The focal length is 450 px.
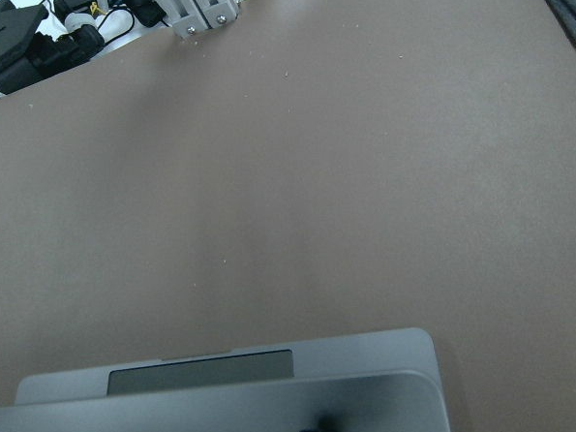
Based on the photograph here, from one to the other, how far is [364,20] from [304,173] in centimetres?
16.0

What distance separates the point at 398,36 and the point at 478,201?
16.8 cm

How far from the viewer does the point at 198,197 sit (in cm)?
37.2

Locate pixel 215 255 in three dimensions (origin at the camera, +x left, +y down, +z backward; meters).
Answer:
(0.056, 0.030, -0.342)

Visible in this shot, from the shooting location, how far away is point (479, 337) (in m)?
0.261

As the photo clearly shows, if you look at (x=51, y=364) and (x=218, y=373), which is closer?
(x=218, y=373)

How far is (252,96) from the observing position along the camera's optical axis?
1.321 feet

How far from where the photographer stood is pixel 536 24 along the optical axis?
340 millimetres

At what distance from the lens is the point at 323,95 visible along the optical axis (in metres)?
0.377

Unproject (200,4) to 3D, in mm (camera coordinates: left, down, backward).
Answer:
(85, -205, -432)

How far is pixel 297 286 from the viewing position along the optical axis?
0.310 m

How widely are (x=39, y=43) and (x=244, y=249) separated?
444 millimetres

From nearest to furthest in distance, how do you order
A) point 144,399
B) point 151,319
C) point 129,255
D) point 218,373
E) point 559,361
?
point 144,399
point 559,361
point 218,373
point 151,319
point 129,255

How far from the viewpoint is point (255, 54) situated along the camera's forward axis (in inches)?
16.73

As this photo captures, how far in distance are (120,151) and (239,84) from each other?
0.430 feet

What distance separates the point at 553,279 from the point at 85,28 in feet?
2.051

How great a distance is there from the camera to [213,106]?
16.26 inches

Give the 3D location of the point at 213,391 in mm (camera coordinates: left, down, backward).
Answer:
(29, 69, -175)

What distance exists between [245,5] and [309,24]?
0.086m

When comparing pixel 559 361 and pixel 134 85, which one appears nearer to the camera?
pixel 559 361

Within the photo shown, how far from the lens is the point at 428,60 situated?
1.174 feet

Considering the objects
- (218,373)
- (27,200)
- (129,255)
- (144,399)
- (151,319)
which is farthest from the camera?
(27,200)

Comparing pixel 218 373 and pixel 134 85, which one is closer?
pixel 218 373
